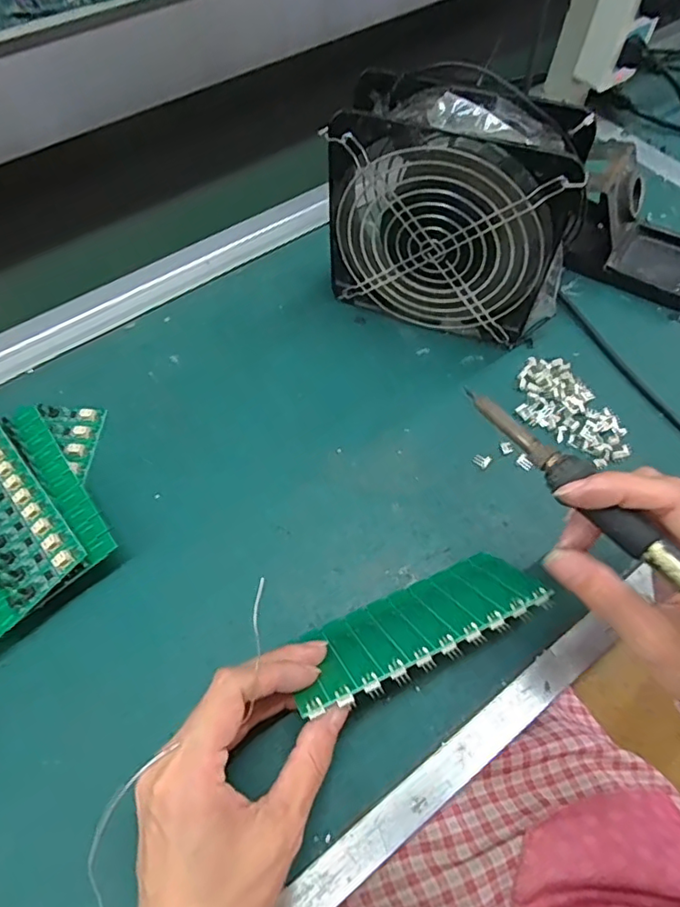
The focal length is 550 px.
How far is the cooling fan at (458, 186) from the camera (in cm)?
37.0
